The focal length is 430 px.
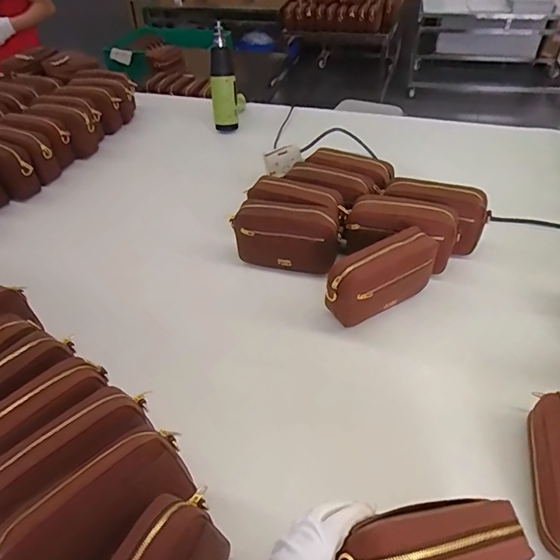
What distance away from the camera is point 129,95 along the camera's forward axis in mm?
1263

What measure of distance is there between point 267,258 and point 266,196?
4.81 inches

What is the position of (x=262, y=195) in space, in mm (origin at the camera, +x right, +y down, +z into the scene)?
(-34, -163, 824)

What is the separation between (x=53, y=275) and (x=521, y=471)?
1.20 meters

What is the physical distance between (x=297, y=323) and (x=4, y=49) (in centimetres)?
159.4

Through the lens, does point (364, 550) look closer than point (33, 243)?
Yes

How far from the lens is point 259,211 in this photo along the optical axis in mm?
782

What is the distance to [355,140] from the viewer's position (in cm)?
101.8

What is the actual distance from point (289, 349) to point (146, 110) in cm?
99.3

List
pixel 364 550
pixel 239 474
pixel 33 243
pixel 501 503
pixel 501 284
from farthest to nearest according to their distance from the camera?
pixel 33 243 > pixel 501 284 > pixel 239 474 > pixel 501 503 > pixel 364 550

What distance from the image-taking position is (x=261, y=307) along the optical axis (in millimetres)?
787

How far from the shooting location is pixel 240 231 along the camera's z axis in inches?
31.02

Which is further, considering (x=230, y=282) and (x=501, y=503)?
(x=230, y=282)

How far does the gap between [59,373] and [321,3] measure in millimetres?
2458

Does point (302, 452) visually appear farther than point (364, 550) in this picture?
Yes

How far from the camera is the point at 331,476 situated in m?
0.66

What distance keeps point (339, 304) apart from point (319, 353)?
0.383 ft

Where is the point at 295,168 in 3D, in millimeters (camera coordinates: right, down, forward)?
(32, -231, 887)

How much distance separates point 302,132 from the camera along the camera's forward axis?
118.2 cm

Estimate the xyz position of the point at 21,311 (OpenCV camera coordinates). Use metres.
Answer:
(-0.385, 0.047, 0.637)

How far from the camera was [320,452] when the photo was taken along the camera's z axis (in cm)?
67.7

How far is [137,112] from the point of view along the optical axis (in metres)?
1.34

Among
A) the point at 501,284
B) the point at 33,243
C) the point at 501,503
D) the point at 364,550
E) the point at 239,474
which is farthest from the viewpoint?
the point at 33,243
